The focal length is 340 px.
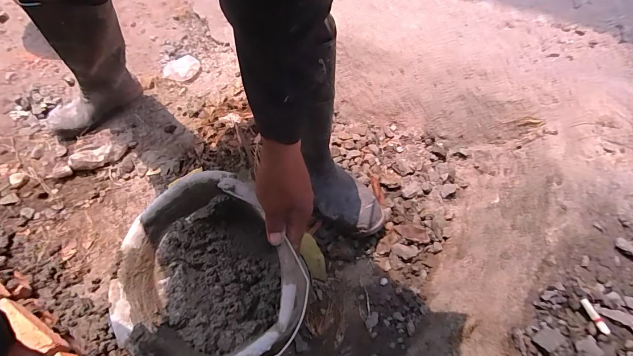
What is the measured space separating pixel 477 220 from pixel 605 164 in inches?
7.77

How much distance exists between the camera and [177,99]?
3.293 ft

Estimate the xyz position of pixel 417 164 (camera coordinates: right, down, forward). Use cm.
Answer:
(22.3, -3.1, 73.6)

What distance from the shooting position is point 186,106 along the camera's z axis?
0.98 m

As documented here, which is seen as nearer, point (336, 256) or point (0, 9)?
point (336, 256)

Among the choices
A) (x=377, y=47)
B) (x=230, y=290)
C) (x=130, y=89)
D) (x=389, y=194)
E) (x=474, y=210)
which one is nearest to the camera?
(x=230, y=290)

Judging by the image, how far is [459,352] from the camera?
45.2cm

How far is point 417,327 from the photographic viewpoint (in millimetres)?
545

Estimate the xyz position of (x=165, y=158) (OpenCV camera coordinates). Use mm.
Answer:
(-398, -50, 882)

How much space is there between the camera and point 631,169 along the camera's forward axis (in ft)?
1.61

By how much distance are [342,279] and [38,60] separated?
1170 mm

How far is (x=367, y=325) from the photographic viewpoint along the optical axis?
0.57 m

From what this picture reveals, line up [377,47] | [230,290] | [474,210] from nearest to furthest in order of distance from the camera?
[230,290]
[474,210]
[377,47]

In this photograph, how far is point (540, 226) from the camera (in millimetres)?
462

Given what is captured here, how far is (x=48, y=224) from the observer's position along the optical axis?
2.690 feet

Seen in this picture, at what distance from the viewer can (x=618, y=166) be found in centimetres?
48.9

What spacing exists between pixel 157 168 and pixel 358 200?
0.55m

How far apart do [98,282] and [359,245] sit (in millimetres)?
560

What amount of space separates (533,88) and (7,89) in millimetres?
1404

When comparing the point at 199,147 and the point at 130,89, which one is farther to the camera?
the point at 130,89

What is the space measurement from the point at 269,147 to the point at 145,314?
12.91 inches

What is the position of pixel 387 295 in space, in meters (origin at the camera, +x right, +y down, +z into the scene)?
(0.125, 0.207, 0.593)

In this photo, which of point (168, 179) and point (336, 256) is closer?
point (336, 256)
